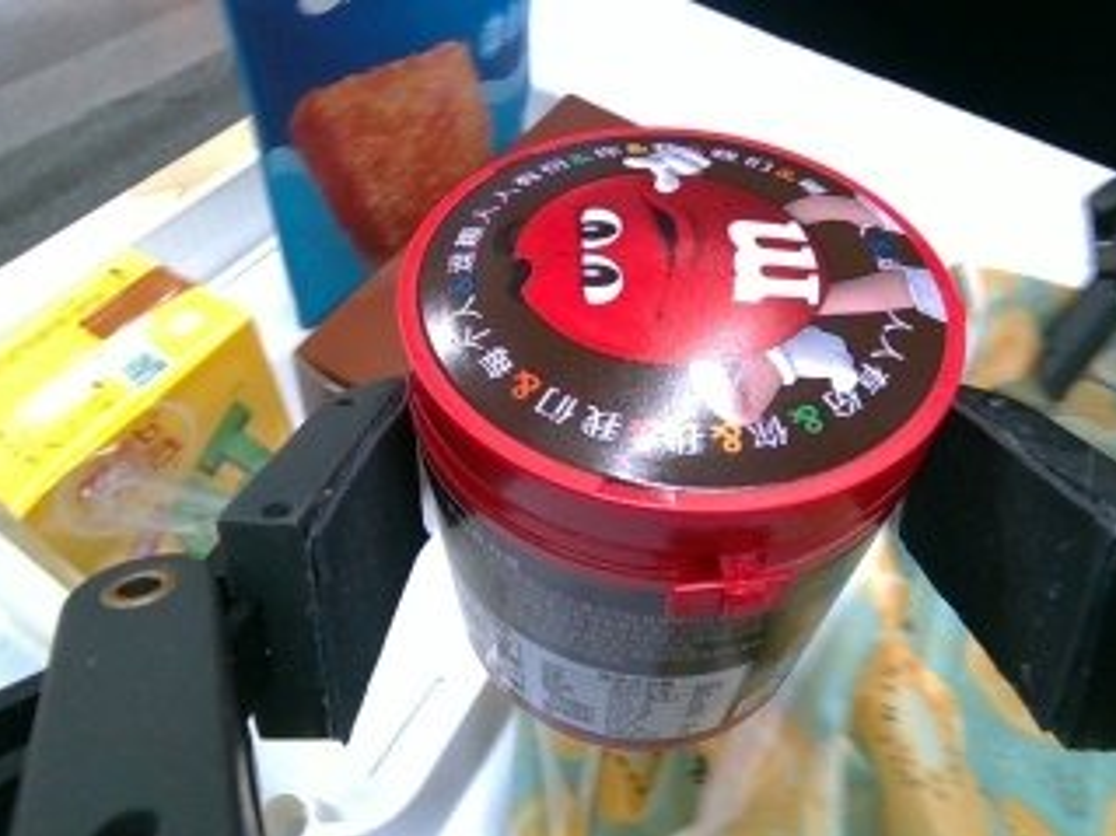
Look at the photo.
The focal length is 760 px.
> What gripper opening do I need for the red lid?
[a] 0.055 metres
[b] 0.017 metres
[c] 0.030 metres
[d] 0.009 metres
a
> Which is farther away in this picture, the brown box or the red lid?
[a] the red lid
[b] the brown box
b
